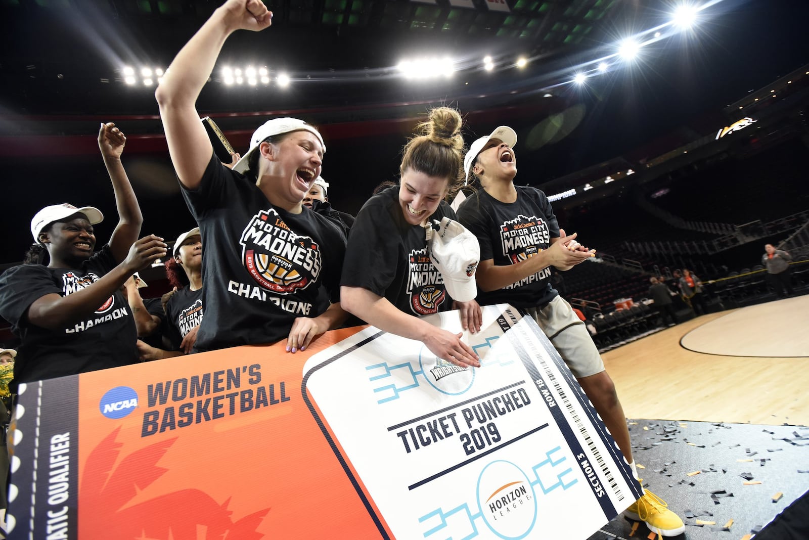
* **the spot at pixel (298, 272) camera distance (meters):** 1.141
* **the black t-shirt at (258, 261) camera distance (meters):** 1.083
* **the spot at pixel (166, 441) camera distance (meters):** 0.809
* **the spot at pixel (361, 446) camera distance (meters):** 0.908
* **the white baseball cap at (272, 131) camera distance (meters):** 1.171
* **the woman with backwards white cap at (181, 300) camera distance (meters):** 1.821
